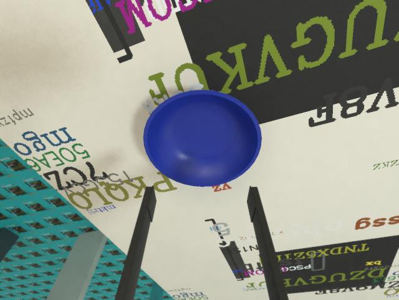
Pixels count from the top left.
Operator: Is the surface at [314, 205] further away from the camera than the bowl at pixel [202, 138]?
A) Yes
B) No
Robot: A) Yes
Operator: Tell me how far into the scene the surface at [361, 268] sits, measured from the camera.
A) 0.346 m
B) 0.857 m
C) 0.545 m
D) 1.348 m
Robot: A) 0.346 m
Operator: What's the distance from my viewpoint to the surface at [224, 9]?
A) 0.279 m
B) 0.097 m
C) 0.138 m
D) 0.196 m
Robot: C) 0.138 m
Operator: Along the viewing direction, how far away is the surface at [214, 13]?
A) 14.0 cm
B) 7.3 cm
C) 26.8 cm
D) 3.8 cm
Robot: A) 14.0 cm
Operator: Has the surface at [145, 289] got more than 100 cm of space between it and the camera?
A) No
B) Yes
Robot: B) Yes
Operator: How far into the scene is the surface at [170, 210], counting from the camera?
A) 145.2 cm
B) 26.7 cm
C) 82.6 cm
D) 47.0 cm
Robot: B) 26.7 cm
